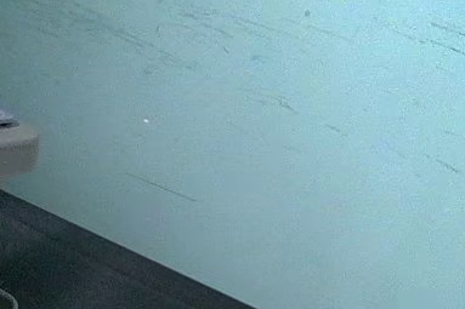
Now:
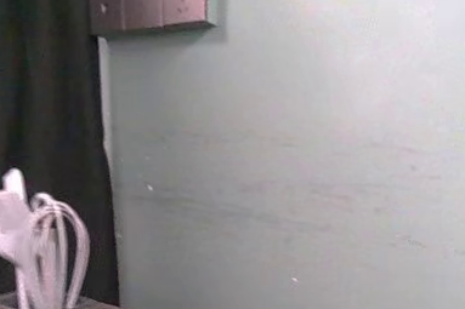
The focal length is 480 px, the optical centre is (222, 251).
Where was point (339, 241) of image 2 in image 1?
[204, 85]
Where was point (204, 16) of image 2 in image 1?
out of view
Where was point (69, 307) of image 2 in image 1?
out of view
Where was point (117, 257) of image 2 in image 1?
out of view
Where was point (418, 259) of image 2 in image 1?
[284, 125]
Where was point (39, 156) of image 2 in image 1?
out of view
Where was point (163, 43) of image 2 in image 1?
out of view
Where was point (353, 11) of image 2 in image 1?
out of view
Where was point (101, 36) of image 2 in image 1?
out of view
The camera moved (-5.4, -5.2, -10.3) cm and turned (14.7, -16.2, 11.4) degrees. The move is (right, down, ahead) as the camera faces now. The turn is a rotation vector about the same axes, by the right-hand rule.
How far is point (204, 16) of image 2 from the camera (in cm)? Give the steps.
Same point in image 1: out of view, so can't triangulate
Depth ≈ 78.9 cm
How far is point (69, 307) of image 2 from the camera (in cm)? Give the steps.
Same point in image 1: out of view, so can't triangulate
Depth ≈ 35.8 cm
